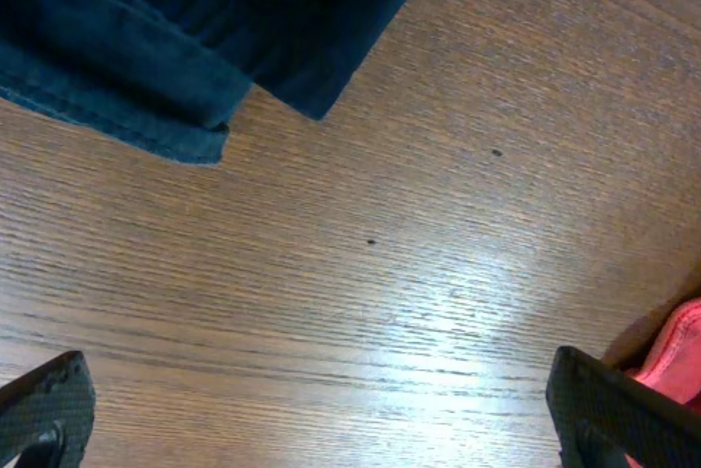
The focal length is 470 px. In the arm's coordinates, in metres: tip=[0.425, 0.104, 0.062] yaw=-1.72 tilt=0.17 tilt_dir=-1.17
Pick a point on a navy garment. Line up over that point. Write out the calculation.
Navy garment: at (125, 38)
Where the gripper would land: (292, 232)
Offset right in the image ≈ -0.038 m
Offset up in the image ≈ 0.063 m
Image right, in the arm's axes = (cos(yaw), sin(yaw)) = (cos(-1.72), sin(-1.72)) = (-0.149, -0.989)
Image up, in the arm's axes = (-sin(yaw), cos(yaw)) = (0.989, -0.149)
Move = offset right × image right + offset up × image up = -0.038 × (-0.149, -0.989) + 0.063 × (0.989, -0.149) = (0.068, 0.028) m
New position = tip + move = (0.425, 0.104) + (0.068, 0.028) = (0.493, 0.132) m
Length of the move = √(0.068² + 0.028²) = 0.074 m
Lined up before the move (within 0.02 m)? 0.074 ≥ 0.02, so no
